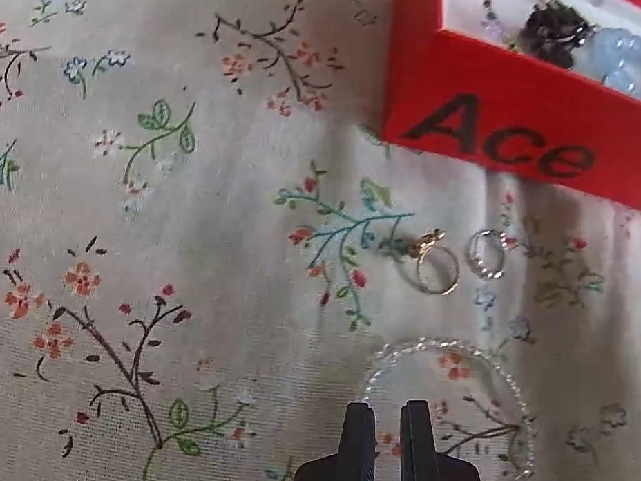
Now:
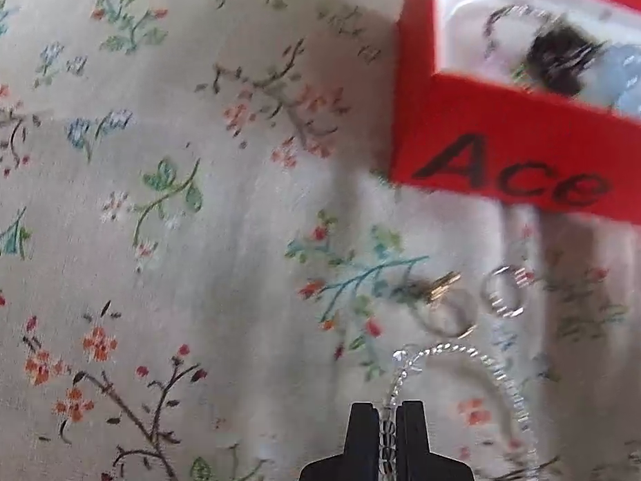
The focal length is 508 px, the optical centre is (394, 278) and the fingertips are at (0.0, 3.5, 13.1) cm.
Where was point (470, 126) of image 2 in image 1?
[467, 87]
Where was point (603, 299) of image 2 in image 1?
[581, 268]
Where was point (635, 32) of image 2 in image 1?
[626, 20]
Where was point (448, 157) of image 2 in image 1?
[441, 118]
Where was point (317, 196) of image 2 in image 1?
[309, 147]
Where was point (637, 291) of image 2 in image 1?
[615, 263]
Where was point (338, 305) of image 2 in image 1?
[325, 253]
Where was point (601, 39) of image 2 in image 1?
[593, 21]
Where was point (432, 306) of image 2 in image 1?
[417, 261]
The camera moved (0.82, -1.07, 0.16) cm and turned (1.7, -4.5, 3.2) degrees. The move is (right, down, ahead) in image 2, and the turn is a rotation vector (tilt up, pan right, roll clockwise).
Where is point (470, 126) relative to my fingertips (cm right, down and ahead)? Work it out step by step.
Same point in image 1: (467, 87)
Lens distortion: too large to triangulate
Estimated depth ≈ 15.0 cm
Right of the camera ≈ 2.4 cm
Down from the camera ≈ -4.7 cm
Offset = (right, down, depth) − fingertips = (2.4, -4.7, 15.0) − (0.0, 3.5, 13.1) = (2.4, -8.2, 1.9) cm
Is that point where the fingertips would close? no
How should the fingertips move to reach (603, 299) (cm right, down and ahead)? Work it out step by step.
Same point in image 1: (581, 268)
Lens distortion: too large to triangulate
Estimated depth ≈ 17.9 cm
Right of the camera ≈ 7.8 cm
Down from the camera ≈ 0.8 cm
Offset = (right, down, depth) − fingertips = (7.8, 0.8, 17.9) − (0.0, 3.5, 13.1) = (7.8, -2.7, 4.8) cm
Is that point where the fingertips would close? no
